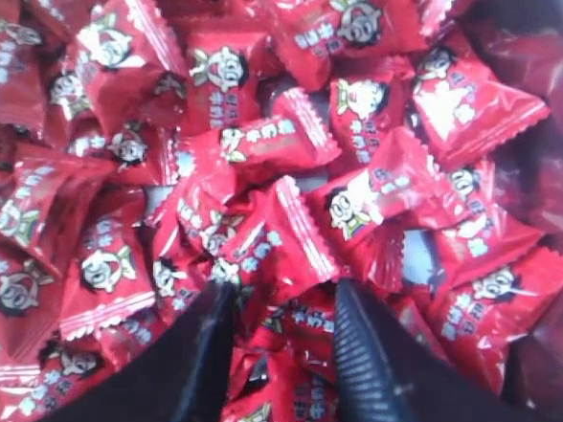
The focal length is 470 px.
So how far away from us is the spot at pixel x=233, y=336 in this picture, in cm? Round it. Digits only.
12
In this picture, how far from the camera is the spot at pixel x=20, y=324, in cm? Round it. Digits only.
14
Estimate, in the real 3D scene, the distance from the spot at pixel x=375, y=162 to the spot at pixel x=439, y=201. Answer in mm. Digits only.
21
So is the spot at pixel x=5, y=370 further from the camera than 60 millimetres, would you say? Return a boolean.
true
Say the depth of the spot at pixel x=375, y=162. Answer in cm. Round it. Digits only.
13
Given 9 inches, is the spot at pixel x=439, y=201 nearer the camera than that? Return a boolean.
true
